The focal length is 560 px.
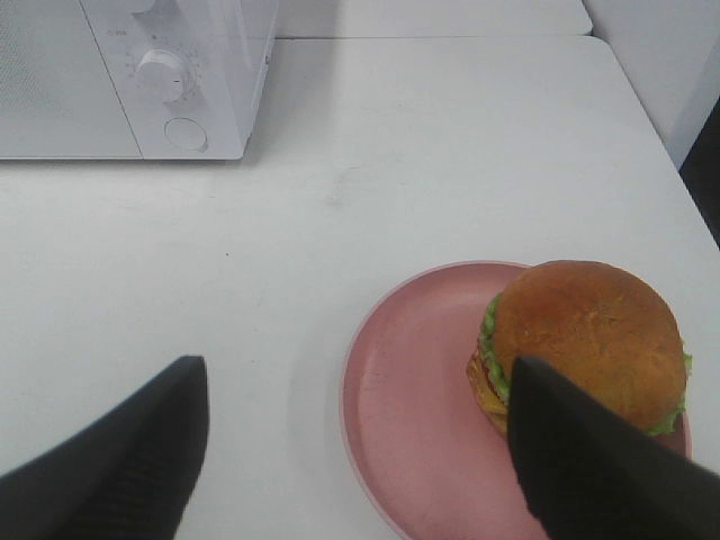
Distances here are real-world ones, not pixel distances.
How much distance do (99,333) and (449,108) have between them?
0.399 metres

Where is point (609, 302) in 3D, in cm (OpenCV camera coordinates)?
(12.9, 2.8, 29.3)

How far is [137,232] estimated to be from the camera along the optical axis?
483 mm

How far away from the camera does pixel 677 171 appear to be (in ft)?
1.894

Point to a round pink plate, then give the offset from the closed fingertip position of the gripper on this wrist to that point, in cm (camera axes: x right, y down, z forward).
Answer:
(416,384), offset (3.8, 6.0, 25.8)

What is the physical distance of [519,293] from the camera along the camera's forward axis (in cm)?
32.4

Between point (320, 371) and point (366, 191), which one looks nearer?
point (320, 371)

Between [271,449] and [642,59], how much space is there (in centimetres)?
54.0

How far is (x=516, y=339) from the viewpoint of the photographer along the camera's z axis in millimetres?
311

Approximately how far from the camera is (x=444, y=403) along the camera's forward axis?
37.0cm

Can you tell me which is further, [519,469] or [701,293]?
[701,293]

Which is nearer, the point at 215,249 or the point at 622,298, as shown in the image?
the point at 622,298

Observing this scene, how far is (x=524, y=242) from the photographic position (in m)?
0.467

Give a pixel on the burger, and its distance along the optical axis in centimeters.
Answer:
(585,339), 28.7 centimeters

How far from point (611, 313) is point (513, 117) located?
0.342m

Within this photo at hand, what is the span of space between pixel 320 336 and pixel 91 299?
0.595 ft

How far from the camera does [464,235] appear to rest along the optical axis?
0.474 metres

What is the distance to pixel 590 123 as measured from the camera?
0.576 meters

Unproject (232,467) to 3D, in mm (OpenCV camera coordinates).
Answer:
(-79, 135, 348)
